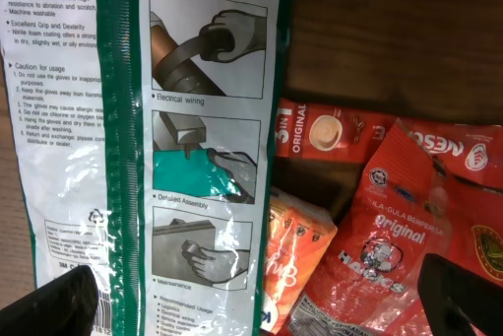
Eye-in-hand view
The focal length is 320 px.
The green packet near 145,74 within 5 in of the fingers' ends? yes
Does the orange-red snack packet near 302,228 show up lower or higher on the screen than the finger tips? higher
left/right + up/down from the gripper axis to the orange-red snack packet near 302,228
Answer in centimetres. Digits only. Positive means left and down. -2.6, 2.1
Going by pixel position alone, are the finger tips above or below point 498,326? above
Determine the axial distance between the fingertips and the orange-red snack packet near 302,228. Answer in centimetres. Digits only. 6.2
